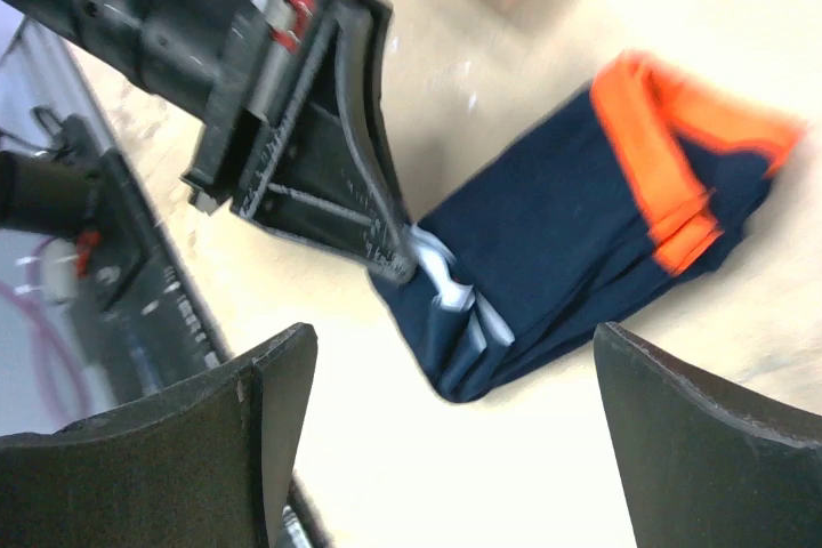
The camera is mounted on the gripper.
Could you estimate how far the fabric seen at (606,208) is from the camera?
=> Close to 0.203 metres.
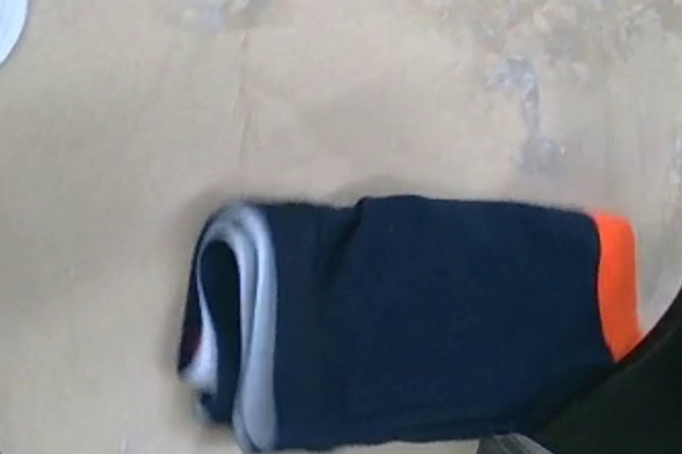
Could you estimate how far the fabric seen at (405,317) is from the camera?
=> Close to 0.327 metres.
